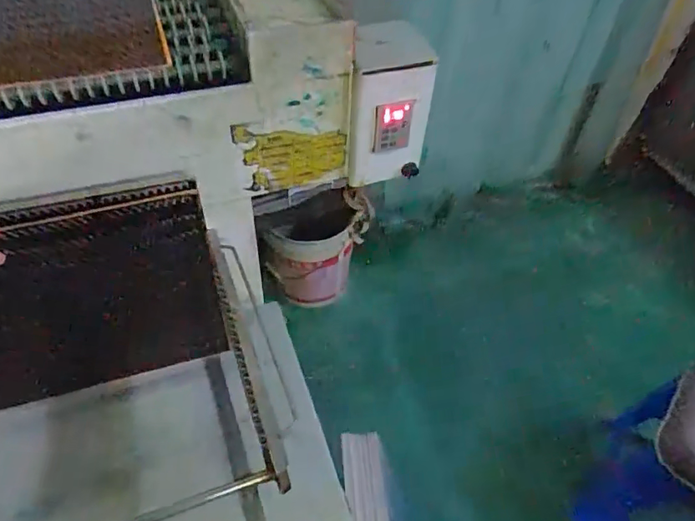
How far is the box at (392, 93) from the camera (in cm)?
78.1
